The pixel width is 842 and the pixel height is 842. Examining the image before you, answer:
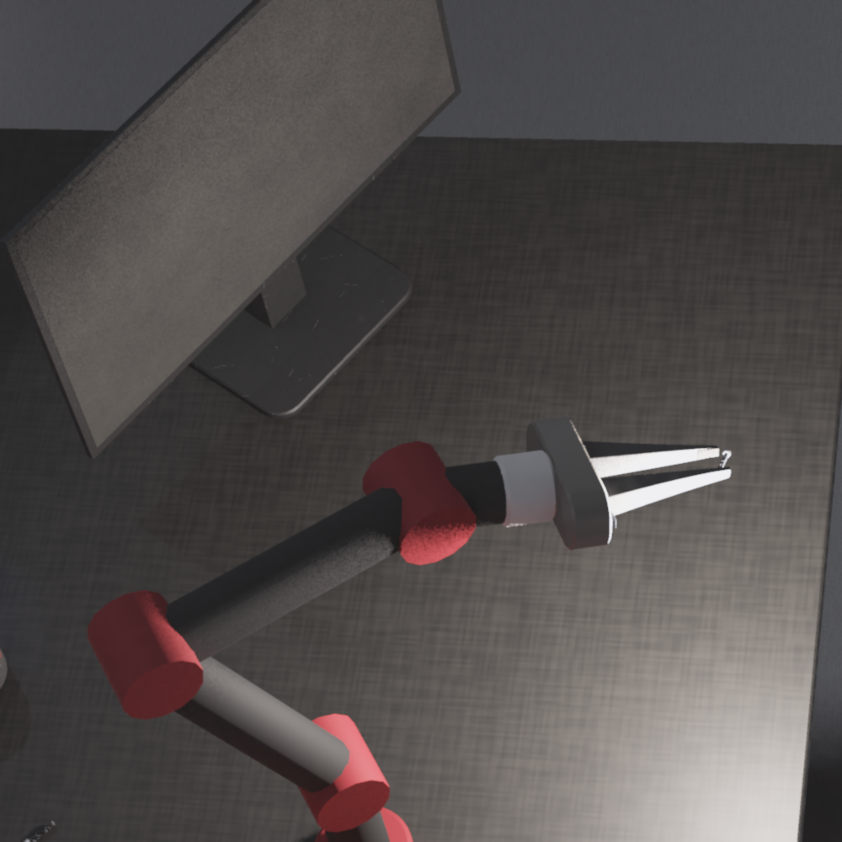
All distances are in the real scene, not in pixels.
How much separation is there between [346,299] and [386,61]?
267 mm

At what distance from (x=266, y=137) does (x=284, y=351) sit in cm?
27.8

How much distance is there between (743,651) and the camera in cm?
322.0

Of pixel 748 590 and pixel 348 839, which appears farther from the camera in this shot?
pixel 748 590

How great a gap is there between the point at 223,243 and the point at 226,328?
0.197 m

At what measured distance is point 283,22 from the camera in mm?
3235

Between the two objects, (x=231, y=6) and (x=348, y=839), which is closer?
(x=348, y=839)

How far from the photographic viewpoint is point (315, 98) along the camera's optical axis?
10.971ft

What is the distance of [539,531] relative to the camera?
333.3cm

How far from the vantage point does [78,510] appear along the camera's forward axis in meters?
3.430

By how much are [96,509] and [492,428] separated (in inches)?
16.34

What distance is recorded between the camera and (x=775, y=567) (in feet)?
10.724

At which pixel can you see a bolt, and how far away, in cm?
(40,832), 321.2 cm

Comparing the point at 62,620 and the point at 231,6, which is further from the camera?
the point at 231,6

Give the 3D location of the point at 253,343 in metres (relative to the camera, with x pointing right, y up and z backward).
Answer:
(-0.176, 0.082, -3.507)

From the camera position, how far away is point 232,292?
11.158 feet

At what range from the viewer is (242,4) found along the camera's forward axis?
15.343 feet

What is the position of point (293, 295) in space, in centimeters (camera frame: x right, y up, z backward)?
(-13.4, 13.2, -351.3)
